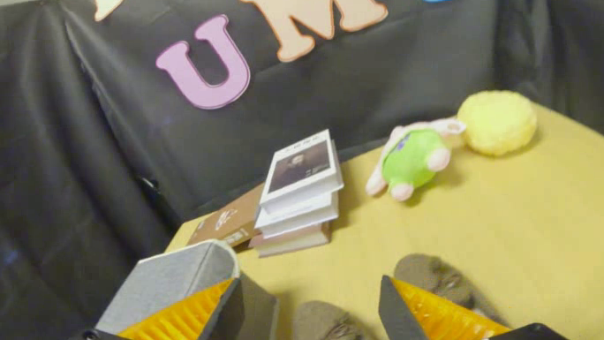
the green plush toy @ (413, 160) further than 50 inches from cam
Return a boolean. False
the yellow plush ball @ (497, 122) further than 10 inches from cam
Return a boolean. True
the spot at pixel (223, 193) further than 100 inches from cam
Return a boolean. False
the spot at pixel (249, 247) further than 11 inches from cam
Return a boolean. True
